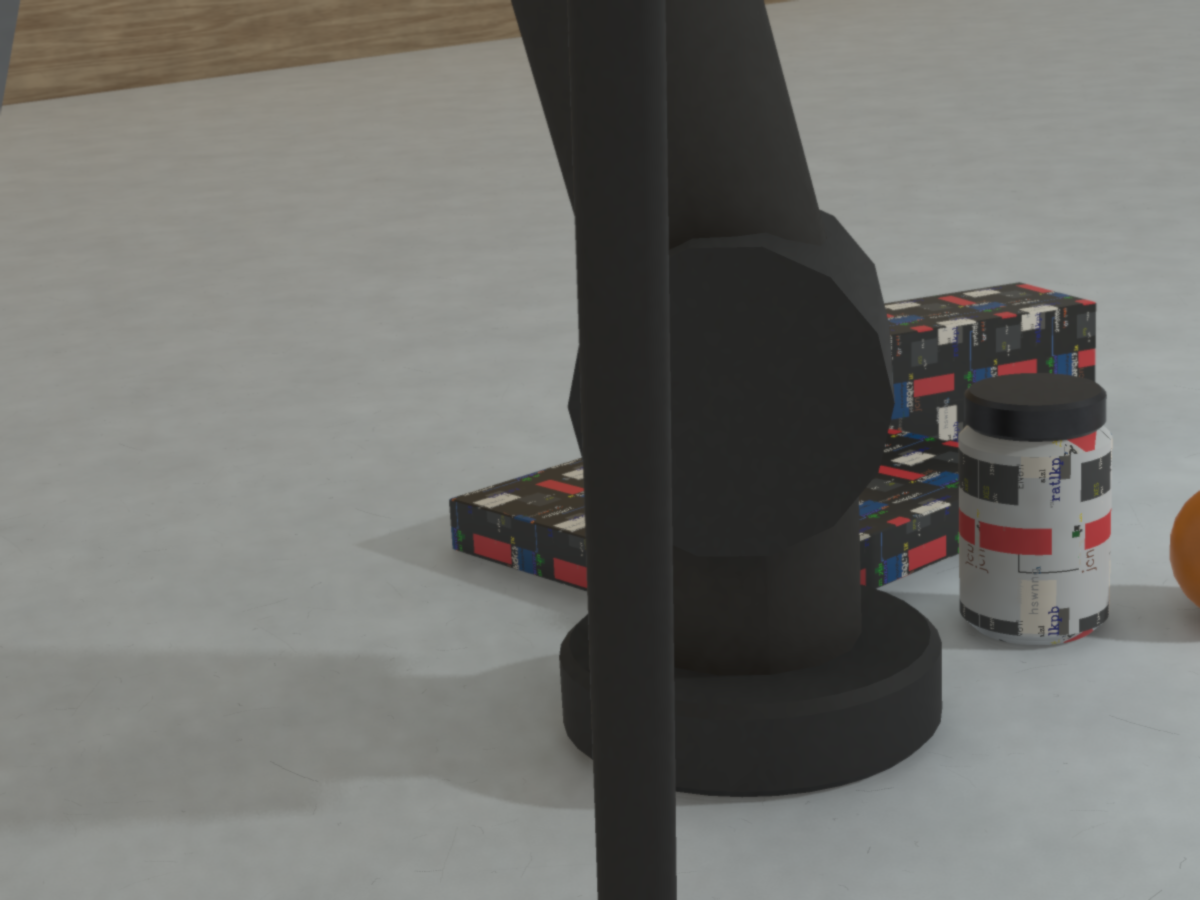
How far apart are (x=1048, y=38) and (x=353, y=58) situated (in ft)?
4.045

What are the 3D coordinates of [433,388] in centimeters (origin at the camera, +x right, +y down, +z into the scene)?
(-10.6, -3.9, 131.3)

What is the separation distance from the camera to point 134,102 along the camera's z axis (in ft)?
10.427

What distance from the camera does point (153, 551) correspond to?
102.1 centimetres

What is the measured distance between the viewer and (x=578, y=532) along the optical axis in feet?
3.048

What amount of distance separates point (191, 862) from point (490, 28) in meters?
3.390

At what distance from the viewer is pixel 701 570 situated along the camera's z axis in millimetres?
728

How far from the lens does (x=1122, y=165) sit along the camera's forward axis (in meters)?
2.048

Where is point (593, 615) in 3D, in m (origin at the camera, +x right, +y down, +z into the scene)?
(-0.001, 0.023, 0.281)

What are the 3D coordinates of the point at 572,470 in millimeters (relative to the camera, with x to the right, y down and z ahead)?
(-14, 10, 1025)

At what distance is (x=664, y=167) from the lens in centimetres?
25.4

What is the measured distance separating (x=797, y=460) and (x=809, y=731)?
96mm

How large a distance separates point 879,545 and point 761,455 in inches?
9.10

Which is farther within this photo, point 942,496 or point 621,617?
point 942,496

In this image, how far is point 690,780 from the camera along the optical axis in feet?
2.356

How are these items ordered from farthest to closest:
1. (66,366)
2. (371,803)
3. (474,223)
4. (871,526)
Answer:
1. (474,223)
2. (66,366)
3. (871,526)
4. (371,803)

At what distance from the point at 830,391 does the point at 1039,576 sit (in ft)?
0.615

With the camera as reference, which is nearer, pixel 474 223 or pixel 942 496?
pixel 942 496

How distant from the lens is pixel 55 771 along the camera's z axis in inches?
30.37

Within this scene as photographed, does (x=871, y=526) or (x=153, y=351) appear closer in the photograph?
(x=871, y=526)

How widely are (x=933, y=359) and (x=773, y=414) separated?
1.337ft

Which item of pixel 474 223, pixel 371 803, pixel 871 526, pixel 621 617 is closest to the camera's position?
pixel 621 617

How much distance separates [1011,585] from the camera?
32.70 inches
